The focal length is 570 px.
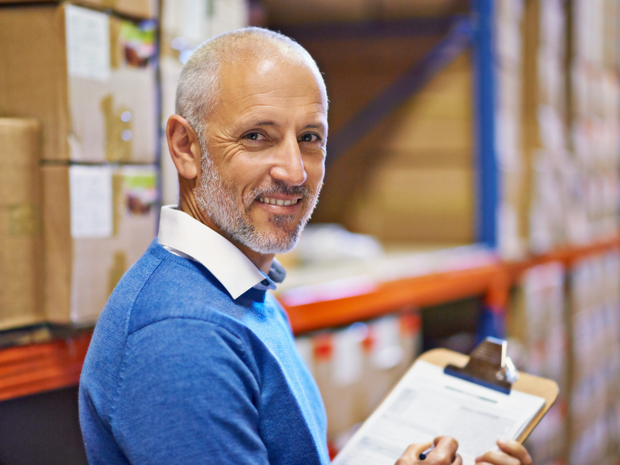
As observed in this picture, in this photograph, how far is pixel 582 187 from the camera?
4.88 metres

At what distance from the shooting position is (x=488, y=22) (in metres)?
3.55

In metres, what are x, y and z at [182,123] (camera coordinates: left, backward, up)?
(0.27, -1.21, 0.23)

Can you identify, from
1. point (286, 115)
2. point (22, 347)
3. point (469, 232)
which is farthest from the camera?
point (469, 232)

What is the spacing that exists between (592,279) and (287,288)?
3881mm

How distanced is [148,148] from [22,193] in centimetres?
39

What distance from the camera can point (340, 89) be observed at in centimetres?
423

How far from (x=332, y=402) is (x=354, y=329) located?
343mm

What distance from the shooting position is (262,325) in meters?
1.15

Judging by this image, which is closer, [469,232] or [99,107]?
[99,107]

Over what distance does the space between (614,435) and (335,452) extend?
13.6 ft

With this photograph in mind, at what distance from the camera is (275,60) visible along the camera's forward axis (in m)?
1.16

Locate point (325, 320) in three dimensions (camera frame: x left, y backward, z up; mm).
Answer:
(-65, -2475, -380)

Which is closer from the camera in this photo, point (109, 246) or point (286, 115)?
point (286, 115)

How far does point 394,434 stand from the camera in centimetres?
145

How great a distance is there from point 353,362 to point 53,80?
174cm

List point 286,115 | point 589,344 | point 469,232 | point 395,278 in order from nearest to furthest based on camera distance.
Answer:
point 286,115
point 395,278
point 469,232
point 589,344

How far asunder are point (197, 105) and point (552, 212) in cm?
372

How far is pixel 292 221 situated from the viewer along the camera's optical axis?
1260 mm

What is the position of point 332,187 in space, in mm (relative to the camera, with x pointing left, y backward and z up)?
(-169, -4336, 338)

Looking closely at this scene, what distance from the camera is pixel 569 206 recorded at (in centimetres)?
458

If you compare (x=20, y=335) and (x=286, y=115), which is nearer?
(x=286, y=115)

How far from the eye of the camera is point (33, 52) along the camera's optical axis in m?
1.52
